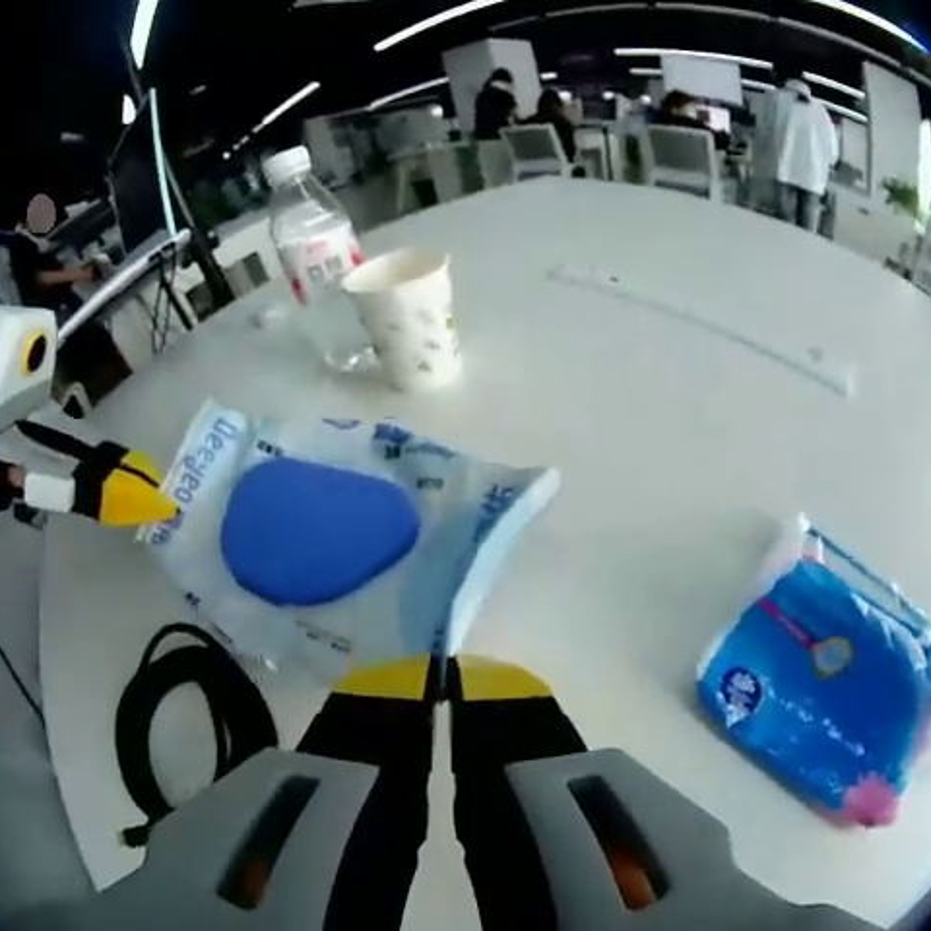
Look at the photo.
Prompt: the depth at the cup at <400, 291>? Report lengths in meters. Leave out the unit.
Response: 0.210

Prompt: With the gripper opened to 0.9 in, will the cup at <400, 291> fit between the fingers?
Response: No.

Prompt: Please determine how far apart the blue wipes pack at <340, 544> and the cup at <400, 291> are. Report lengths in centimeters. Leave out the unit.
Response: 13.8

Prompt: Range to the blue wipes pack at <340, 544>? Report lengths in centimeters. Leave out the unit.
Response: 17.6

